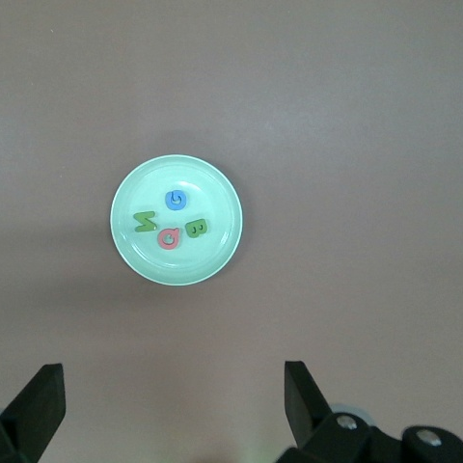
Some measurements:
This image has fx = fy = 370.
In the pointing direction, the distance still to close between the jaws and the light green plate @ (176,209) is 426mm.
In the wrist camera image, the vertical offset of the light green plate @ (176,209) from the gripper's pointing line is 47mm up.
